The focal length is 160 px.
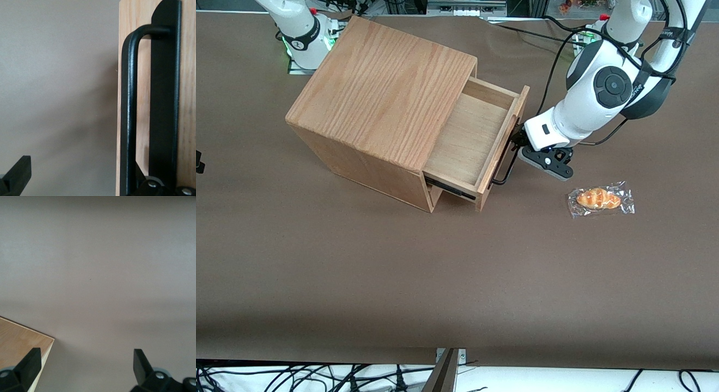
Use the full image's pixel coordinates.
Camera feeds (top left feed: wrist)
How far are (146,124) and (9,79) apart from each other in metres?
0.277

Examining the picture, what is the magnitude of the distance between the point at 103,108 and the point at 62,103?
0.311 feet

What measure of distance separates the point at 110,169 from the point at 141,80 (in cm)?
30.7

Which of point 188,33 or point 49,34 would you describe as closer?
point 188,33

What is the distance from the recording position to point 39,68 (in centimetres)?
31.8

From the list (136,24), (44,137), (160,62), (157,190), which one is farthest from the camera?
(44,137)

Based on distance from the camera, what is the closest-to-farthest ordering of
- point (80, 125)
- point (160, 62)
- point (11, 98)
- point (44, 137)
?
point (160, 62) < point (11, 98) < point (44, 137) < point (80, 125)

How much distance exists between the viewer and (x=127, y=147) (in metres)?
0.103

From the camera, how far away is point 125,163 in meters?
0.107

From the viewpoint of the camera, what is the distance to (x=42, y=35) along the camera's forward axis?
1.032ft

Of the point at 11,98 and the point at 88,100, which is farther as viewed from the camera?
the point at 88,100

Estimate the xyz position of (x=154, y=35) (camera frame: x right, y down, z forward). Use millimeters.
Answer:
(38, -43, 111)

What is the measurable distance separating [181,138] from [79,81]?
0.865 feet

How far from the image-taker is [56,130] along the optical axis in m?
0.339

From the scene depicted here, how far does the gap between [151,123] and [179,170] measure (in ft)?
0.126

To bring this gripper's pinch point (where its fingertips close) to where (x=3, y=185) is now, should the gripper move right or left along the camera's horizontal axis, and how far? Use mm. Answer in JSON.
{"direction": "left", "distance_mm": 39}

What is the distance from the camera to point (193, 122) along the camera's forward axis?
0.100 m

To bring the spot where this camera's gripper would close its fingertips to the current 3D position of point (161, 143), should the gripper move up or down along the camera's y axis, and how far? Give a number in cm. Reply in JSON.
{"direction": "up", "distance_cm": 2.0}

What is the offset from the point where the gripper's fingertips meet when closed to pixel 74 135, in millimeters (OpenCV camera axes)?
(-30, 30, 192)

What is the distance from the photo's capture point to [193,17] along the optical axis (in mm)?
99

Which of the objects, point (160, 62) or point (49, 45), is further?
point (49, 45)

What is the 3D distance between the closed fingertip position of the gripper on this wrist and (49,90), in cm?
19.8

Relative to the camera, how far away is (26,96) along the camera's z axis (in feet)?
1.032

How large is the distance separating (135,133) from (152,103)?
0.128ft

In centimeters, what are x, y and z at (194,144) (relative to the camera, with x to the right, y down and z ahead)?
(5.9, 2.9, 10.0)

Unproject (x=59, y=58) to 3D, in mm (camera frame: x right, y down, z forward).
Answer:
(-82, -83, 328)

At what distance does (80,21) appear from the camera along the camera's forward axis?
335 millimetres
